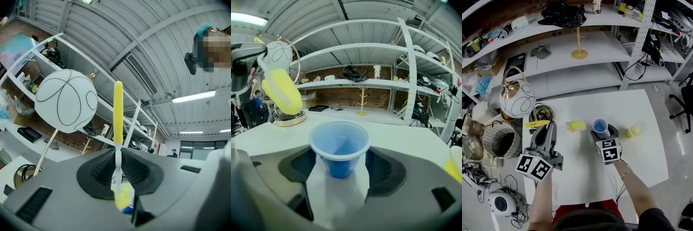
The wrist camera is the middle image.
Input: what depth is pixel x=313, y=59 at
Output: Approx. 81 centimetres
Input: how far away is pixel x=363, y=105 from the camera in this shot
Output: Approx. 143 centimetres
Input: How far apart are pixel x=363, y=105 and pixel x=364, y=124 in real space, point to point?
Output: Approx. 121 centimetres
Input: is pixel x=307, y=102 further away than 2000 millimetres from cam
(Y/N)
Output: N
